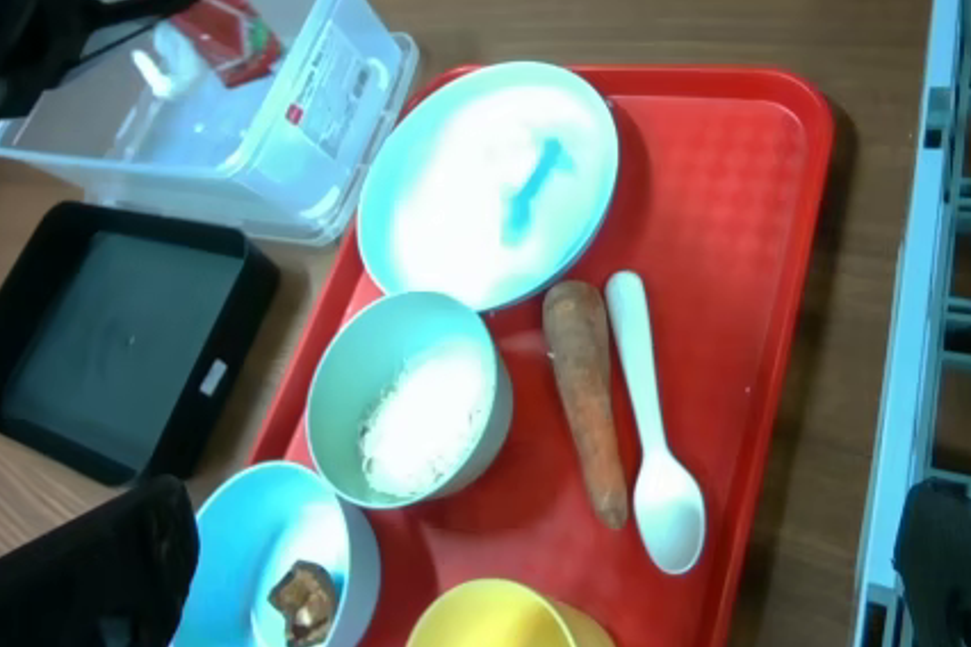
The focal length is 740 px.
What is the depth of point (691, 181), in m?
0.434
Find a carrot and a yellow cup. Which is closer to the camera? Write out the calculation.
Carrot: at (577, 324), depth ≈ 38.6 cm
Yellow cup: at (491, 618), depth ≈ 30.6 cm
Comparison: 30.6 < 38.6
Closer: yellow cup
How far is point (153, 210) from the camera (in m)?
0.583
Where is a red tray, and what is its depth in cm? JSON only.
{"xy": [723, 128], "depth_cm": 44.0}
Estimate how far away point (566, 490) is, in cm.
38.1
